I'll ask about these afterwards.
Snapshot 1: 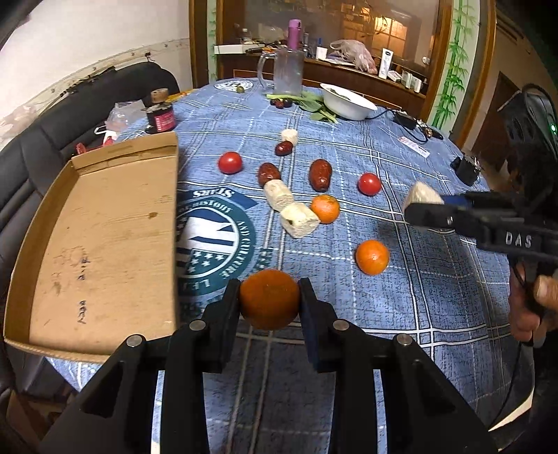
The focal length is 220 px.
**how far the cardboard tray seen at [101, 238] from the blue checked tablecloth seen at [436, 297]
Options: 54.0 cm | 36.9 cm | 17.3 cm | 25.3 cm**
36.9 cm

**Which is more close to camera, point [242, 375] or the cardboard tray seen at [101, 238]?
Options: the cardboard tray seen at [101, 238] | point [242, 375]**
point [242, 375]

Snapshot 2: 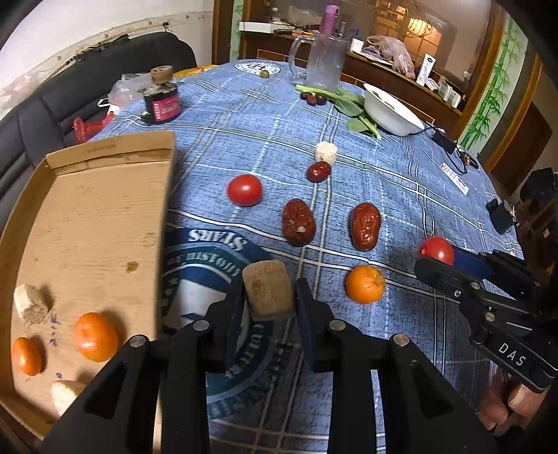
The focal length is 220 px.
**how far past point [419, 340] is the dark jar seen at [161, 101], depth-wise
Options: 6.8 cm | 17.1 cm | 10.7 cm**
10.7 cm

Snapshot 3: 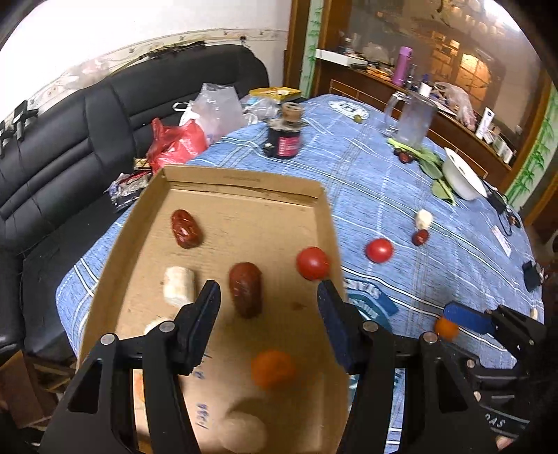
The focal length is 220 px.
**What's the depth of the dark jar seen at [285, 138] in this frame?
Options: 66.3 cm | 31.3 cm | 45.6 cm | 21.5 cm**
31.3 cm

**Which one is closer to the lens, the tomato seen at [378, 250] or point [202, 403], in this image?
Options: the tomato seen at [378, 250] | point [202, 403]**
point [202, 403]

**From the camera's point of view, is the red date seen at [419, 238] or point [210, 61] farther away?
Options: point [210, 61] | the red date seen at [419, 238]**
point [210, 61]

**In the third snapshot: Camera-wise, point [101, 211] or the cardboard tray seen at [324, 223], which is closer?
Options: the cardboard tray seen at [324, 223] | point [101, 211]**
the cardboard tray seen at [324, 223]

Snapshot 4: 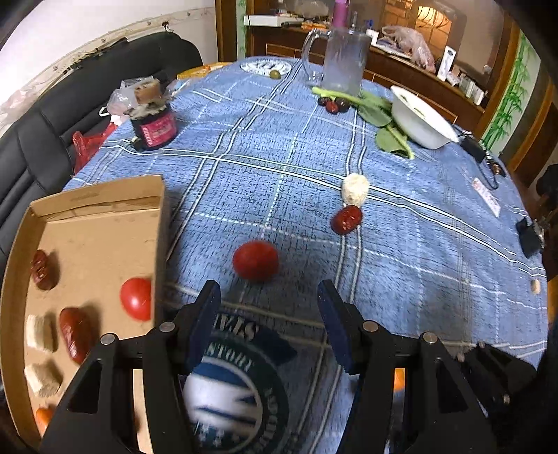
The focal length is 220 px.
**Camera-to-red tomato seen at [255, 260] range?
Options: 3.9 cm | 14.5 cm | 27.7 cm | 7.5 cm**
14.5 cm

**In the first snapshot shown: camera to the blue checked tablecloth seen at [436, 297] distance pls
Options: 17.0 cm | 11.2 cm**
17.0 cm

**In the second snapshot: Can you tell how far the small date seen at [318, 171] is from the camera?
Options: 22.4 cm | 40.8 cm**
22.4 cm

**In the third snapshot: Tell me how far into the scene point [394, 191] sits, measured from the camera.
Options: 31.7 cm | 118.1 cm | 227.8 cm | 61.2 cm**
31.7 cm

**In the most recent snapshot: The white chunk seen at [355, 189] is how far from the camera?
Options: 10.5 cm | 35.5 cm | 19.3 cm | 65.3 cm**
19.3 cm

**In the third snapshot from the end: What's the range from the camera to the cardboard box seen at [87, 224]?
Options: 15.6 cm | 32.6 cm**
15.6 cm

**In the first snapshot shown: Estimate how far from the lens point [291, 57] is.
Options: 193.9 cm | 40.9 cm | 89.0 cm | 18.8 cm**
40.9 cm

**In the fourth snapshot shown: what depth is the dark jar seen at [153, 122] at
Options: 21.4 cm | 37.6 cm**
21.4 cm

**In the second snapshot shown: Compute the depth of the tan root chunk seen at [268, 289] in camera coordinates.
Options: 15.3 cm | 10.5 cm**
10.5 cm

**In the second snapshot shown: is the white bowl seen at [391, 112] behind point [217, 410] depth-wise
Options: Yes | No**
Yes

